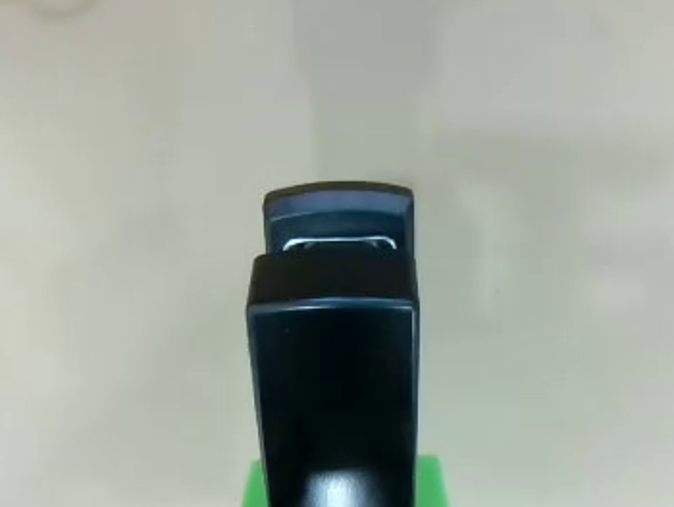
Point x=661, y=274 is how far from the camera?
23.3 centimetres or so.
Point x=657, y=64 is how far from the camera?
21.1 centimetres or so.
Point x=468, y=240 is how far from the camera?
23.8 centimetres or so.
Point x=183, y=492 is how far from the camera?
28.9 centimetres or so.
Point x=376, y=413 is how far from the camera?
11.1 centimetres or so.
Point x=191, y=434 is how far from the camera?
27.8 centimetres or so.
